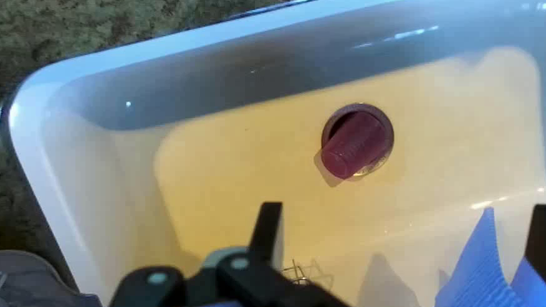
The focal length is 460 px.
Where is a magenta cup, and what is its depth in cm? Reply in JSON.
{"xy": [358, 144], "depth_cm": 65.6}
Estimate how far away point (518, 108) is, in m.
0.713
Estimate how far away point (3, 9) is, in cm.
37.3
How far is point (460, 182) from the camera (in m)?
0.739
